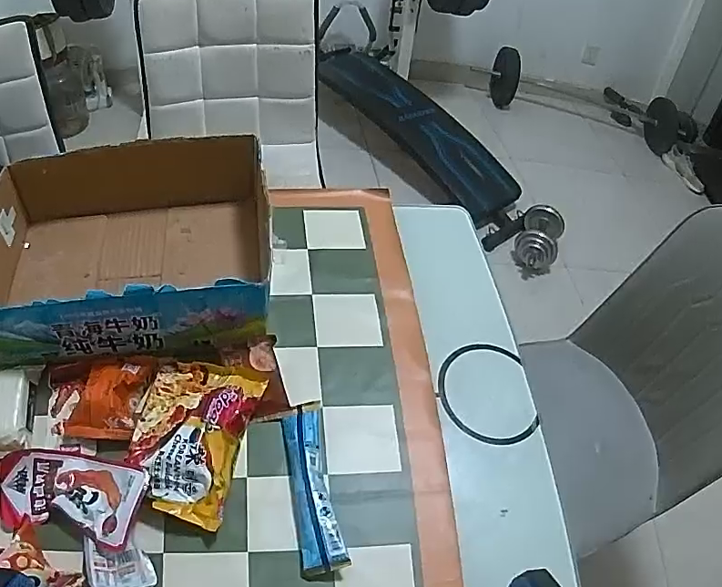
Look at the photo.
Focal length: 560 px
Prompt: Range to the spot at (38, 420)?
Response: about 52.1 centimeters

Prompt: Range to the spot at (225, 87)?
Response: about 124.2 centimeters

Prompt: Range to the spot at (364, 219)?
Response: about 77.5 centimeters

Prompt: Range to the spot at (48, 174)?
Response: about 64.9 centimeters

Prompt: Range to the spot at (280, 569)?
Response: about 46.4 centimeters

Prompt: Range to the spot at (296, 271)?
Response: about 69.7 centimeters

